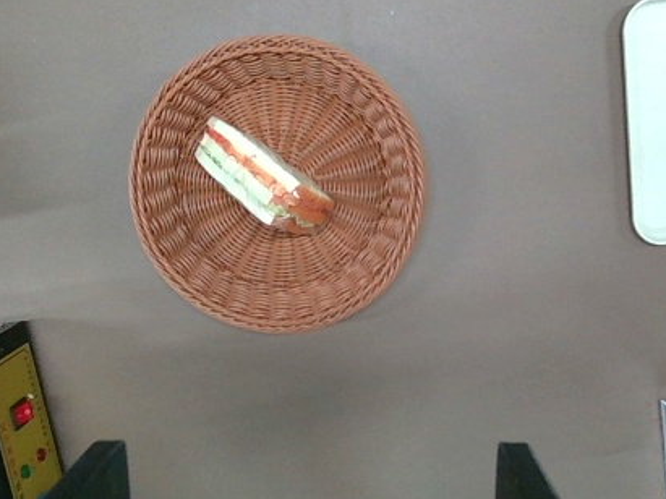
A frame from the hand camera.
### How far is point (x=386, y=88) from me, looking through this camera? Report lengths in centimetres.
60.9 cm

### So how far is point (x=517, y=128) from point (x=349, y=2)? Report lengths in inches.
8.8 in

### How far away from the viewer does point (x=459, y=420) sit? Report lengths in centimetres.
72.1 cm

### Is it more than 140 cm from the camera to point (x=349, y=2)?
no

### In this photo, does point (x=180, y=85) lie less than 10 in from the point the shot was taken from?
no

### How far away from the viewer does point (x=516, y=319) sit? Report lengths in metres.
0.703 m

